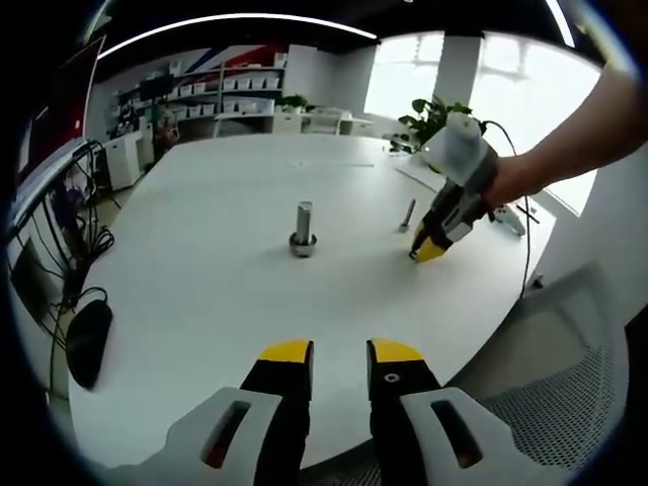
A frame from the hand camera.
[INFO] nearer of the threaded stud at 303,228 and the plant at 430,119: the threaded stud
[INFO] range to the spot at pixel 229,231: 12 in
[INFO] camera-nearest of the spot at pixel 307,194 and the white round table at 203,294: the white round table at 203,294
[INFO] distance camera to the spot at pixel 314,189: 18 in
